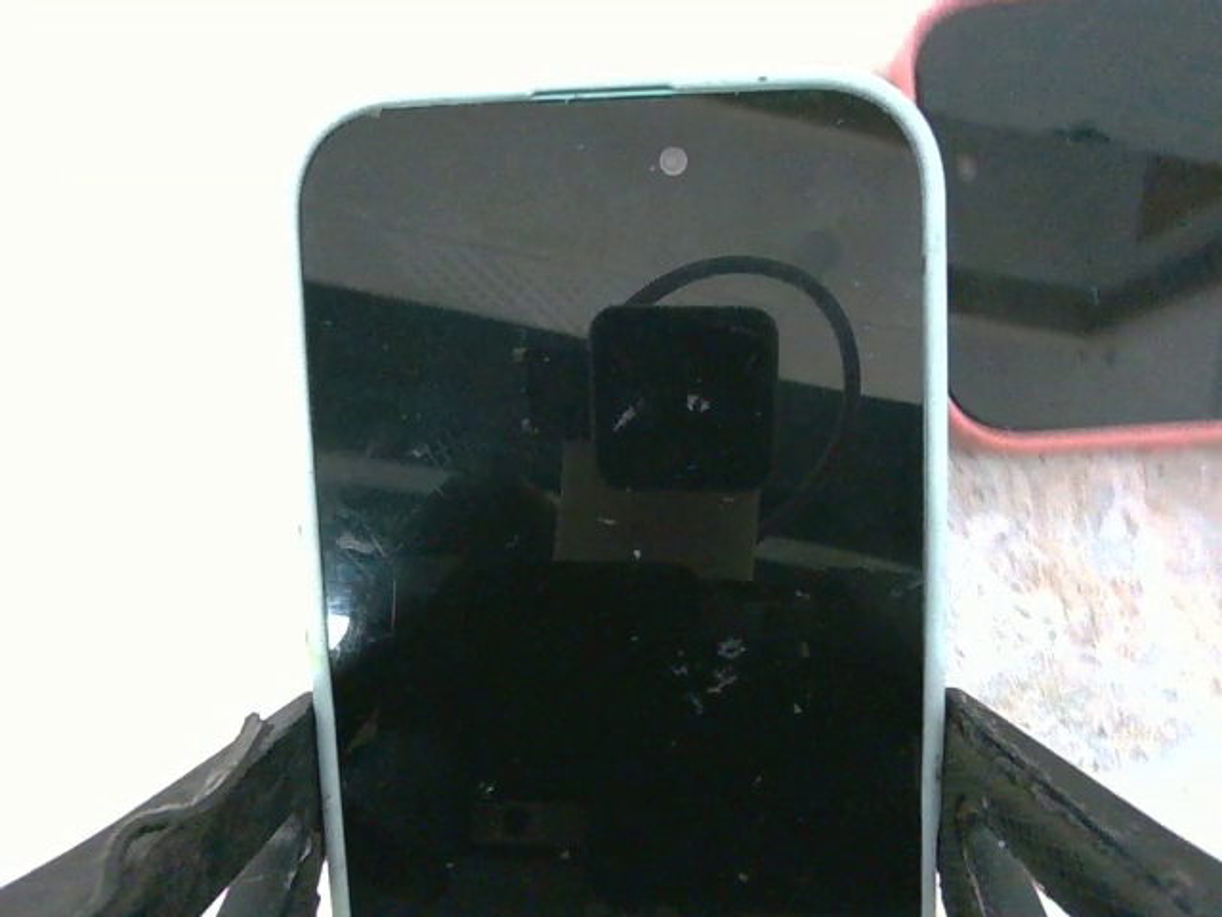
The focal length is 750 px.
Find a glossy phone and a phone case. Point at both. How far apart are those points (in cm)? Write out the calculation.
Glossy phone: pixel (625, 329), depth ≈ 8.3 cm
Phone case: pixel (974, 434), depth ≈ 11.2 cm
Difference in the image plane ≈ 5.4 cm
Depth difference = 11.2 - 8.3 = 2.9 cm
Straight-line distance = √(difference in the image plane² + depth difference²) = √(5.4² + 2.9²) = 6.1 cm
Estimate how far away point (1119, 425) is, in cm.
10.9
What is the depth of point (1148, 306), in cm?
11.0
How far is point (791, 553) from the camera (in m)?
0.084
